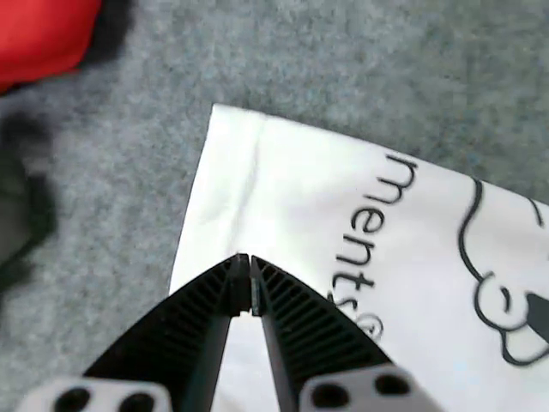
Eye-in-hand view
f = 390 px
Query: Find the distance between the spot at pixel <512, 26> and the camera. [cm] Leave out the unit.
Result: 13.8
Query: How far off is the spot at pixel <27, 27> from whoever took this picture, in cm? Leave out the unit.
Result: 10.4
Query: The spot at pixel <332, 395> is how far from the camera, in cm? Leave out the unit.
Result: 7.4
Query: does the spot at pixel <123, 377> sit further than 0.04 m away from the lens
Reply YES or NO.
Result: YES
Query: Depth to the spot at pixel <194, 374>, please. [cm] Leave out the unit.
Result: 8.1
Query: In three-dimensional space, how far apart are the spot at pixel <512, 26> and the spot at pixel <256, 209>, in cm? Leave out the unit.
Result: 11.2
